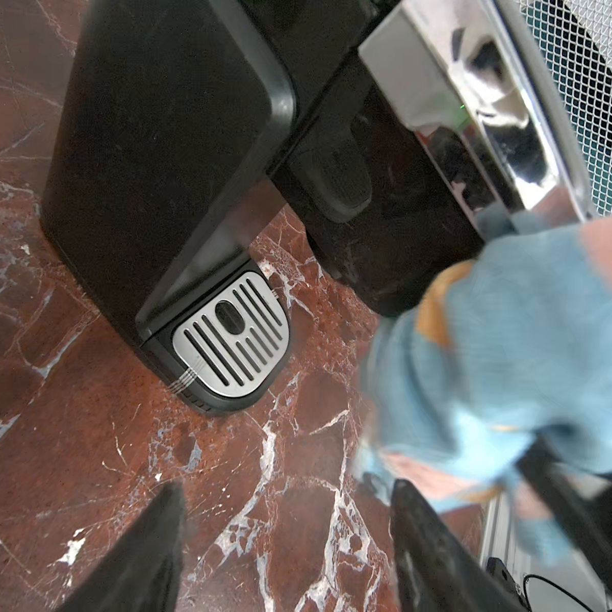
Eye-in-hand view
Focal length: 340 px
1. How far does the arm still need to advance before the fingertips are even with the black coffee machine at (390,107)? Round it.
5 cm more.
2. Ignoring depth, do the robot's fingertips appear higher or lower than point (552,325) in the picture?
In the picture, the robot's fingertips appear lower than point (552,325).
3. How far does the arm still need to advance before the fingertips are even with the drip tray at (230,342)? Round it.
16 cm more.
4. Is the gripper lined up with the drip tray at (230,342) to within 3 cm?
No
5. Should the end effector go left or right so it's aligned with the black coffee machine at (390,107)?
For the black coffee machine at (390,107), it's right.
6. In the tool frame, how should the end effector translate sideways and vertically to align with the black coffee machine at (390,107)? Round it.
You'd move 3 cm to the right and 9 cm up.
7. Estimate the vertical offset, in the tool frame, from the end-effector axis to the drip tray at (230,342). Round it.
The TCP, moving up or down in the gripper's frame to center on the drip tray at (230,342), needs to go 5 cm down.
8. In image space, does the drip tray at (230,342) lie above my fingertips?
Yes.
